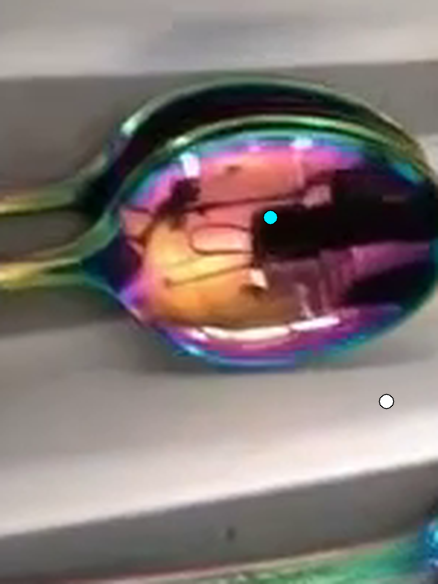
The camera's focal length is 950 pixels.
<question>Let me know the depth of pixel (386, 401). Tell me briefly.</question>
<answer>About 0.118 m from the camera.</answer>
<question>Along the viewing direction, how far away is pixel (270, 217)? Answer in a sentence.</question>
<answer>I'd say 0.114 m.</answer>
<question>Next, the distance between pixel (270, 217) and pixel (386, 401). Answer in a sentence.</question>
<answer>I'd say 0.026 m.</answer>
